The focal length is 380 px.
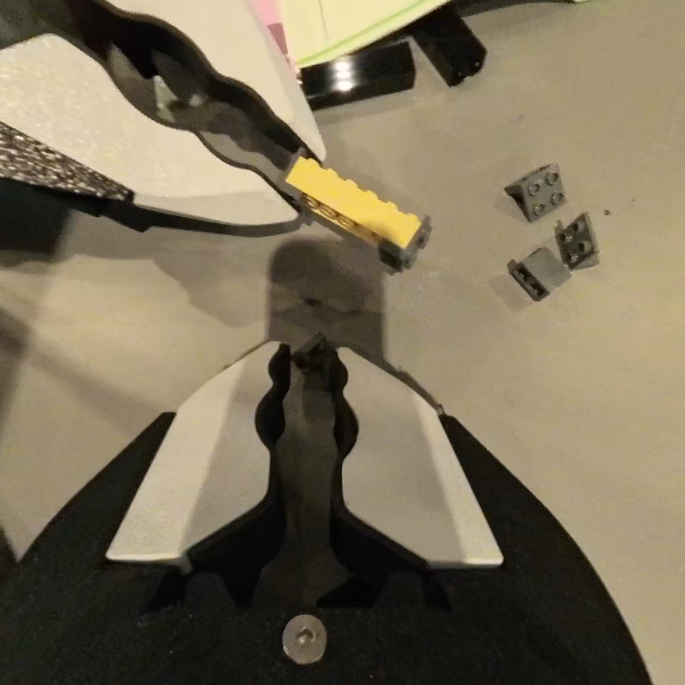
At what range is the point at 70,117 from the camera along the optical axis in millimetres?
103

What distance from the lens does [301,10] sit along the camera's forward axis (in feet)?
0.63

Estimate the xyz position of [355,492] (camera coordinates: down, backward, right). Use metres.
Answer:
(0.030, -0.072, 0.002)

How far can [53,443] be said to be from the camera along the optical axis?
150 mm

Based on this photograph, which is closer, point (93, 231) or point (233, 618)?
point (233, 618)

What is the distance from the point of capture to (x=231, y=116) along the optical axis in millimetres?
184

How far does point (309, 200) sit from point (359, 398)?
0.08m

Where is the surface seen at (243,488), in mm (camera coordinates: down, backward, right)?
(29, -70, -20)

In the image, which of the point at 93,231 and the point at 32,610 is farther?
the point at 93,231

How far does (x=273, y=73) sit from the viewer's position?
12.4 cm

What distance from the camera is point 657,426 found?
0.15m

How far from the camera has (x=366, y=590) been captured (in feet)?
0.45

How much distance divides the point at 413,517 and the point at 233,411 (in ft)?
0.16

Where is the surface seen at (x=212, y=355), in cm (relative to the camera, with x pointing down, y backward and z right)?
(0.7, -15.8, -5.7)

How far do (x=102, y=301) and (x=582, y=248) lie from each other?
19.8cm

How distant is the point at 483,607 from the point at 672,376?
0.464ft

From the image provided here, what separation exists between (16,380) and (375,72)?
0.21 metres

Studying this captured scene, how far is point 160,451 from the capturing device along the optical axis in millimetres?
77

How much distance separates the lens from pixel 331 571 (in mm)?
138

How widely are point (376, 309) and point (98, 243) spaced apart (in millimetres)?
132
